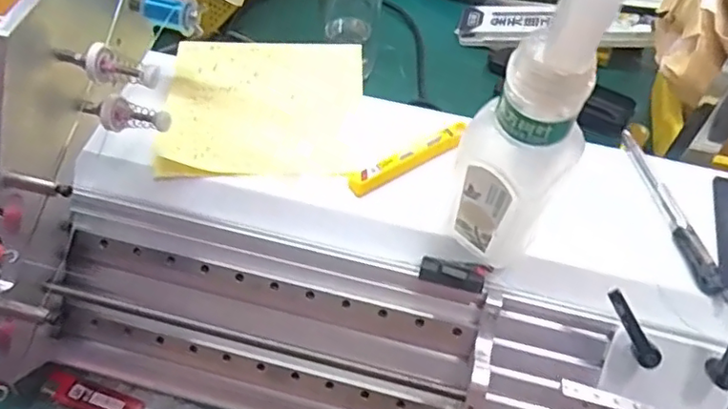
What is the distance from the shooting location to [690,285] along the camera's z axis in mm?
389

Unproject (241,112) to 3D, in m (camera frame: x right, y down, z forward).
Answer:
(-0.093, -0.070, 0.463)

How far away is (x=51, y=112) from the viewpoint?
0.383 m

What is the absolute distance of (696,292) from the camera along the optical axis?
388 mm

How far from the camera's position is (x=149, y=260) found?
1.359 feet

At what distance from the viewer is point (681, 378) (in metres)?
0.373

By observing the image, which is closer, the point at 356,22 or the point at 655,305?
the point at 655,305

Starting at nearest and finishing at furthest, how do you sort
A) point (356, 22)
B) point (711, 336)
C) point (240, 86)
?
point (711, 336)
point (240, 86)
point (356, 22)

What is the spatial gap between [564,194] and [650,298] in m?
0.089

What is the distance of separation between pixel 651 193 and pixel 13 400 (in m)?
0.495

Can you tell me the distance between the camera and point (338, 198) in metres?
0.421

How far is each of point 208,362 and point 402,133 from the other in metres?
0.226

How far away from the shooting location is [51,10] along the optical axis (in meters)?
0.349

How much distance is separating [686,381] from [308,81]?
33.8 cm

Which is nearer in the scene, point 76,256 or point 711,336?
point 711,336

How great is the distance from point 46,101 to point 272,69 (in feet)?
0.567

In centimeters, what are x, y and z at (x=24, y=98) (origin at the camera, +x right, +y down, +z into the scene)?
(-19.7, -6.1, 35.5)

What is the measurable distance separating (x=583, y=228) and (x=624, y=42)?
37.8 cm

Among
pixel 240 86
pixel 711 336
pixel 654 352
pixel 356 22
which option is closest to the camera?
pixel 654 352

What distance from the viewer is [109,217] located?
0.425 meters

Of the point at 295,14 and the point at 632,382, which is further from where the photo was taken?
the point at 295,14

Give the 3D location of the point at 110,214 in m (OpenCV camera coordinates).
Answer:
(-0.178, 0.008, 0.425)

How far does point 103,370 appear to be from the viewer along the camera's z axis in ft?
1.568
